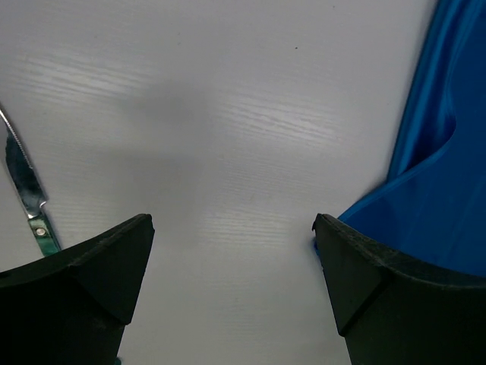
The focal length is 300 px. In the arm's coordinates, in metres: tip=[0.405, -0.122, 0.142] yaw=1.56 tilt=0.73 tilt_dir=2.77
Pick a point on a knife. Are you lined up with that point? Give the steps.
Knife: at (19, 167)
Where the gripper would land if lowered straight down: (195, 176)
Gap right in the image ≈ -0.134 m
Gap up in the image ≈ 0.016 m
Image right, in the arm's axes = (cos(yaw), sin(yaw)) = (cos(1.56), sin(1.56)) = (0.011, 1.000)
Image up, in the arm's axes = (-sin(yaw), cos(yaw)) = (-1.000, 0.011)
Move = gap right × image right + gap up × image up = -0.134 × (0.011, 1.000) + 0.016 × (-1.000, 0.011) = (-0.017, -0.134) m
New position = tip + move = (0.405, -0.122) + (-0.017, -0.134) = (0.388, -0.256) m
Distance to move = √((-0.017)² + (-0.134)²) = 0.135 m
Lined up (within 0.02 m)? 0.135 ≥ 0.02, so no
